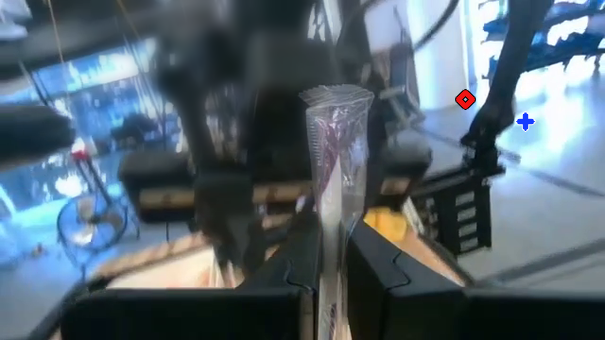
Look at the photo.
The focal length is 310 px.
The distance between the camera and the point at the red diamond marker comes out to 4.07 m.
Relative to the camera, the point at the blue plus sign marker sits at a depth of 3.30 m.
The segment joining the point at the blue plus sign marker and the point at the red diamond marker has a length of 0.91 m.
